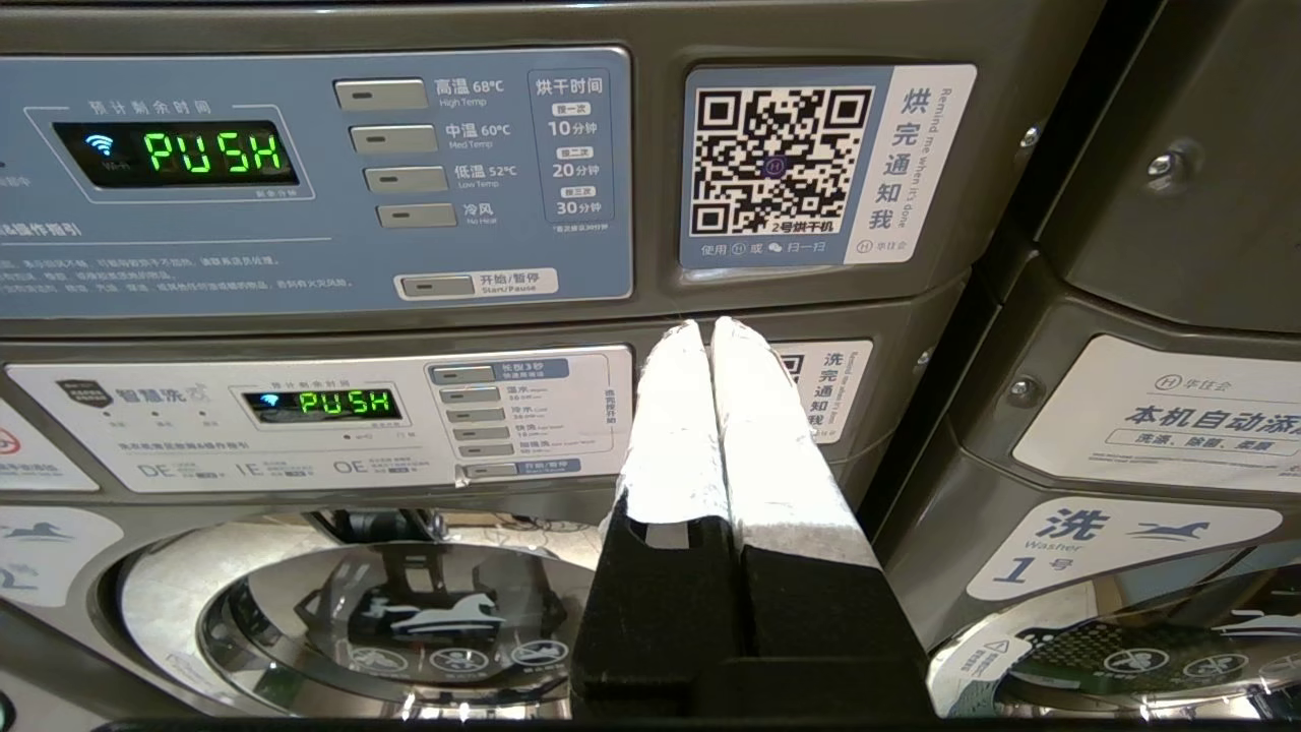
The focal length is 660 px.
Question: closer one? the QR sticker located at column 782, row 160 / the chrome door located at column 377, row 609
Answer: the QR sticker

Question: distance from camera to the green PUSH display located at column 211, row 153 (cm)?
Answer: about 21.6 cm

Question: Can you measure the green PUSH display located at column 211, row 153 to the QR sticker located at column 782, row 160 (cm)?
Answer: about 19.3 cm

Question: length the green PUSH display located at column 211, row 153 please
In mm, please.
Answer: about 68 mm

